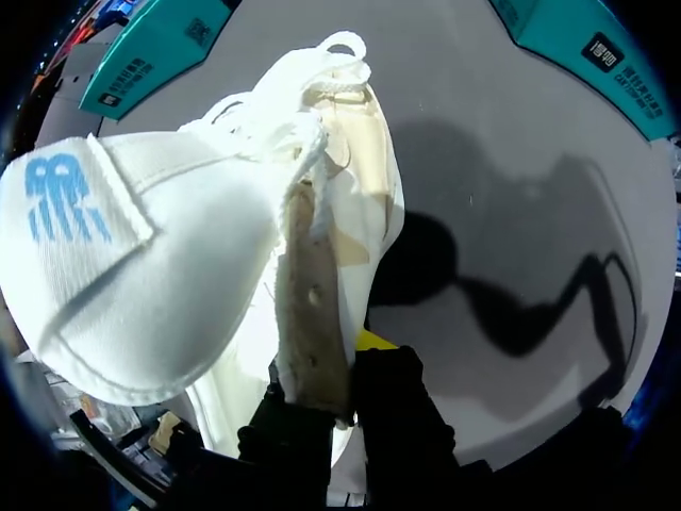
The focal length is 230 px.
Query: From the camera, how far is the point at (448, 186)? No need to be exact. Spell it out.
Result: fifteen centimetres
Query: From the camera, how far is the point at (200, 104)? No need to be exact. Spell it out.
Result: nineteen centimetres
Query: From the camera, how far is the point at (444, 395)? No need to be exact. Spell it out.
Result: fifteen centimetres
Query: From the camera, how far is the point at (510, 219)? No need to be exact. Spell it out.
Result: fourteen centimetres
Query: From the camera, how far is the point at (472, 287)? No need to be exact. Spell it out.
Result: fifteen centimetres
